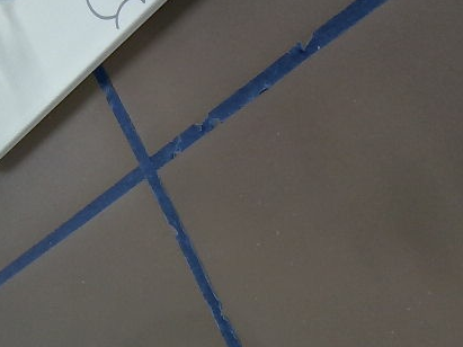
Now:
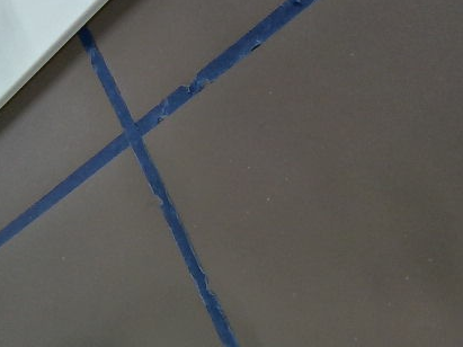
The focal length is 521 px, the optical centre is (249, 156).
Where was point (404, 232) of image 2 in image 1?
[405, 267]
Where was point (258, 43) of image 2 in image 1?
[266, 87]
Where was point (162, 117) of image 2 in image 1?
[176, 153]
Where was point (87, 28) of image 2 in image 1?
[102, 67]
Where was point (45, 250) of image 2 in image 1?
[65, 275]
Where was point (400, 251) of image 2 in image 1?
[401, 284]
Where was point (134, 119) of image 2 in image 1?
[149, 154]
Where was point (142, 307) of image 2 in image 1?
[160, 330]
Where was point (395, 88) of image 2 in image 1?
[395, 133]
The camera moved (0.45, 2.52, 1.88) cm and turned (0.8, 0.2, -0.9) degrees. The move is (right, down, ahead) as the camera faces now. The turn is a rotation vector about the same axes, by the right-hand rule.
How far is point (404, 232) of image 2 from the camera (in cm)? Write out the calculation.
Same point in image 1: (405, 267)
Lens distortion: small
Corrected for the turn = (405, 267) rotated by (-0.8, -0.2, 0.9) degrees = (402, 277)
Shift in y = 277 - 232 = 45 px
Pixels from centre = 277 - 156 = 121 px
Depth = (focal length * move down - pixels from centre * move ahead) / shift = (521 * 2.52 - 121 * 1.88) / 45 = (1312.92 - 227.48) / 45 = 1085.44 / 45 = 24.1 cm
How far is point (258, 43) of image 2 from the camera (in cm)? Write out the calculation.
Same point in image 1: (266, 87)
Lens distortion: small
Corrected for the turn = (266, 87) rotated by (-0.8, -0.2, 0.9) degrees = (265, 95)
Shift in y = 95 - 43 = 52 px
Pixels from centre = 95 - 156 = -61 px
Depth = (focal length * move down - pixels from centre * move ahead) / shift = (521 * 2.52 - (-61) * 1.88) / 52 = (1312.92 - (-114.68)) / 52 = 1427.6 / 52 = 27.5 cm
